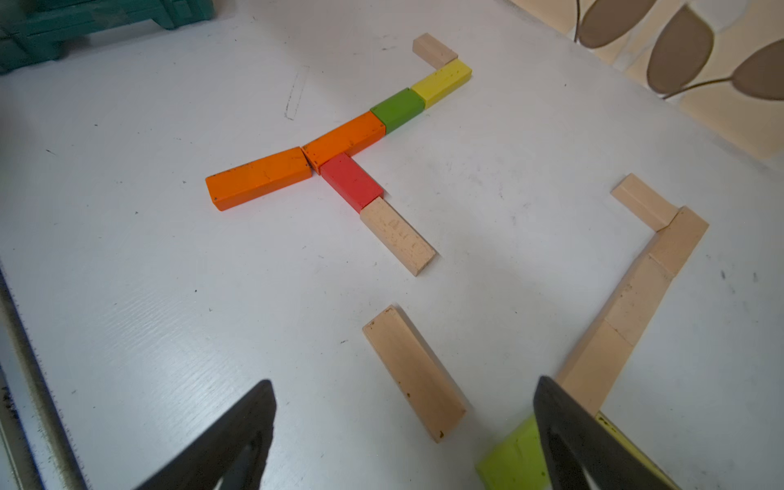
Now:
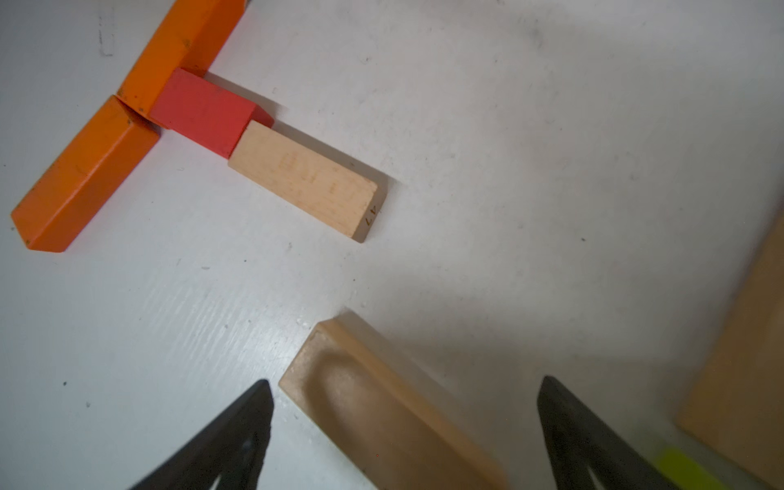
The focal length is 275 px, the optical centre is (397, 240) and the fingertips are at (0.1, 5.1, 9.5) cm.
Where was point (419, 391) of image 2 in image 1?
[428, 357]
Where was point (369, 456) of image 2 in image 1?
[403, 377]
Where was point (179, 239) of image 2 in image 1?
[309, 235]
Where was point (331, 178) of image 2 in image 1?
[414, 240]
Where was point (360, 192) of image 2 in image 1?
[426, 252]
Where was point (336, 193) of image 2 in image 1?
[415, 248]
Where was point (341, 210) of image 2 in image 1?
[415, 256]
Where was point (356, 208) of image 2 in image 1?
[422, 259]
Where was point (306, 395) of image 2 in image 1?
[376, 339]
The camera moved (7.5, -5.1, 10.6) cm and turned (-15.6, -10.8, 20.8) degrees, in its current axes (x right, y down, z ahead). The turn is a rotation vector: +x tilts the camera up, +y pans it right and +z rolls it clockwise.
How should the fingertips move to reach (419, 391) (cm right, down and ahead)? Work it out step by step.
Same point in image 1: (428, 357)
Lens distortion: small
Without the rotation = (428, 357) rotated by (15.6, 10.8, -20.8) degrees = (504, 254)
Shift in y = 254 - 391 = -137 px
Pixels from centre = 254 - 240 = 14 px
Depth = (focal length * move down - pixels from centre * move ahead) / shift = (275 * (-5.1) - 14 * 10.6) / (-137) = (-1402.5 - 148.4) / (-137) = -1550.9 / (-137) = 11.3 cm
Right of the camera ~ 0.9 cm
Down from the camera ~ 5.8 cm
Offset = (right, down, depth) - fingertips = (0.9, 5.8, 11.3) - (0.1, 5.1, 9.5) = (0.8, 0.7, 1.8) cm
Between the fingers? maybe
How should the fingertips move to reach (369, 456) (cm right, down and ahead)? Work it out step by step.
Same point in image 1: (403, 377)
Lens distortion: small
Without the rotation = (403, 377) rotated by (15.6, 10.8, -20.8) degrees = (485, 278)
Shift in y = 278 - 456 = -178 px
Pixels from centre = 278 - 240 = 38 px
Depth = (focal length * move down - pixels from centre * move ahead) / shift = (275 * (-5.1) - 38 * 10.6) / (-178) = (-1402.5 - 402.8) / (-178) = -1805.3 / (-178) = 10.1 cm
Right of the camera ~ -1.0 cm
Down from the camera ~ 7.4 cm
Offset = (right, down, depth) - fingertips = (-1.0, 7.4, 10.1) - (0.1, 5.1, 9.5) = (-1.1, 2.3, 0.6) cm
Between the fingers? no
